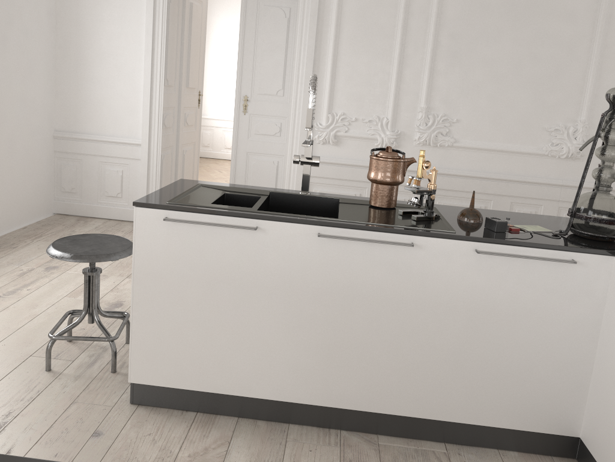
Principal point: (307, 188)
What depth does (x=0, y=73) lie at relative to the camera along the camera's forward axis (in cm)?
423

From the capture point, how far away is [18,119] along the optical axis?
4535mm

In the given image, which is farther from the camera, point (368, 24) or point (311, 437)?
point (368, 24)

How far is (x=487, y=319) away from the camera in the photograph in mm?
2098

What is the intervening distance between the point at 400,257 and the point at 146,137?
141 inches

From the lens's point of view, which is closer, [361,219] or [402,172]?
[361,219]

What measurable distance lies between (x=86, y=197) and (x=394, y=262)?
4.01m

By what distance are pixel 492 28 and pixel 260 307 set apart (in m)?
3.65

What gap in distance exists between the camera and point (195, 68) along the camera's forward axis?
5.82 metres

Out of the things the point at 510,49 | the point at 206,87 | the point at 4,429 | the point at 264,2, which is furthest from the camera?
the point at 206,87

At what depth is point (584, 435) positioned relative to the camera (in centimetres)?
212

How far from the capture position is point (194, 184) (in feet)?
8.58

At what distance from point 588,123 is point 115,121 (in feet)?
14.3

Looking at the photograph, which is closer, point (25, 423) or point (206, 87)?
point (25, 423)

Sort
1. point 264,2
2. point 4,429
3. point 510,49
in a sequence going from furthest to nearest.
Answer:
point 264,2 → point 510,49 → point 4,429

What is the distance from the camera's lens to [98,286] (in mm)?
2596

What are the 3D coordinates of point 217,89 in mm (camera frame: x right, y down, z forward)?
(-1731, -1895, 10165)

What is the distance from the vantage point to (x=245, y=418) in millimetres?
2250

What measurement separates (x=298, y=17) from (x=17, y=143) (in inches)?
105

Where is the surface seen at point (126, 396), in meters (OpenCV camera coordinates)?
(-0.79, 0.91, 2.33)

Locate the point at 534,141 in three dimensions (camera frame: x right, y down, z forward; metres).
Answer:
(2.07, -0.42, 4.83)

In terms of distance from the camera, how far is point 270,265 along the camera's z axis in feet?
6.97

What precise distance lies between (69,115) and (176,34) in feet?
4.30
